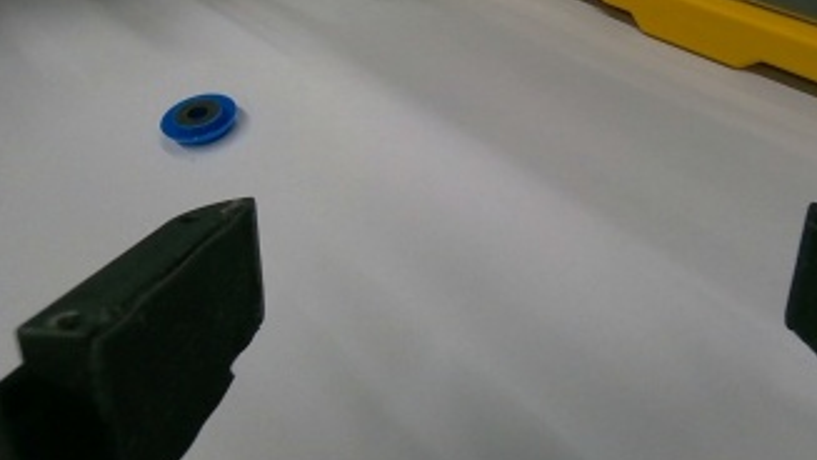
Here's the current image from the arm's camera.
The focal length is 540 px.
(1) Could you estimate how far the disc is from the camera? Use inches. Round it.
Solution: The disc sits about 9 in away.
(2) Tell me if the disc would slide into a 0.76 in opening without touching the sides.
Solution: no
